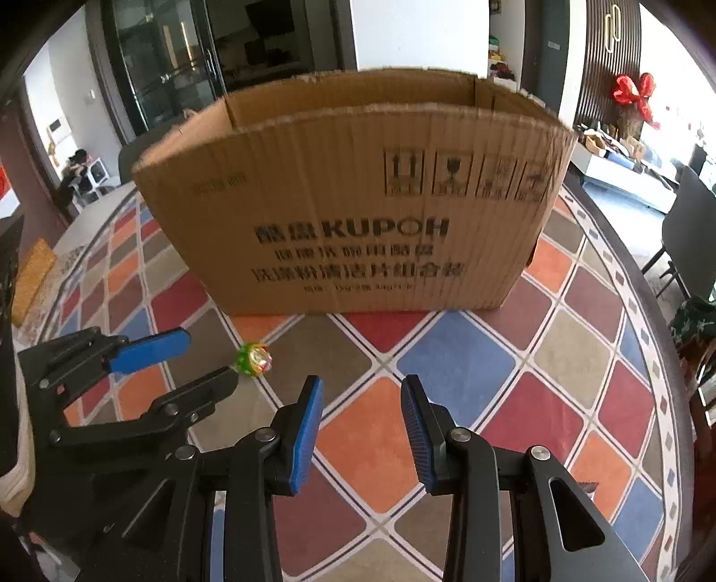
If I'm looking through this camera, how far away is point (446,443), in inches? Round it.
It's about 3 in away.
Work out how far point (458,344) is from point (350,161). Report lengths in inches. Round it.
It comes to 6 in.
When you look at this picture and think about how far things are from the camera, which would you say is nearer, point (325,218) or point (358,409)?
Point (325,218), by the look of it.
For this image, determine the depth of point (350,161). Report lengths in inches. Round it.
It's 4 in away.
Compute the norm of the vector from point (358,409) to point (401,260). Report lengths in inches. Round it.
About 4 in.
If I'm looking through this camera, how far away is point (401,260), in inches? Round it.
6 in or so.
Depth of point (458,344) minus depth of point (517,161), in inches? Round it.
About 4 in further away.
